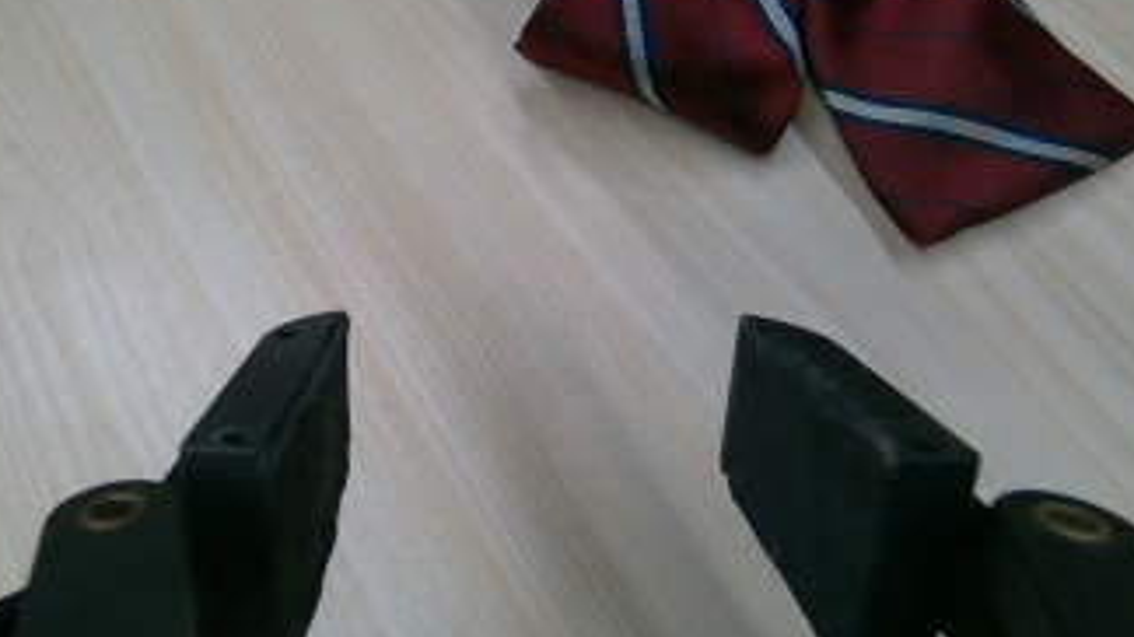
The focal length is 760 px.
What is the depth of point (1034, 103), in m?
0.17
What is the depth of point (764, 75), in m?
0.17
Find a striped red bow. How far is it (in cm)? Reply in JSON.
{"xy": [698, 1], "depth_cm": 16.4}
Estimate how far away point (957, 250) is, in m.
0.17
